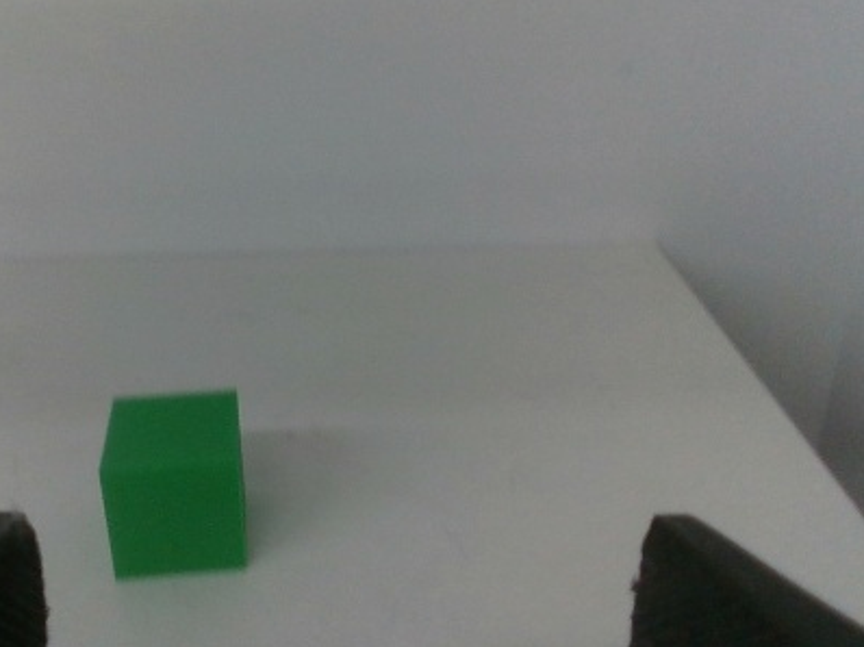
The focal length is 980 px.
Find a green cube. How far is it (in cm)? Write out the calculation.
Location: (172, 450)
Endpoints: (166, 395), (178, 572)
Size in the image = √((178 - 166)² + (572 - 395)²) = 177 px
True size ≈ 6.9 cm
Depth = focal length · true size / size in the image = 980 · 6.9 / 177 = 38.2 cm
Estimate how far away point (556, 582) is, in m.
0.371
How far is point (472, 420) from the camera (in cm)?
46.9
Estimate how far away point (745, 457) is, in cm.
44.4
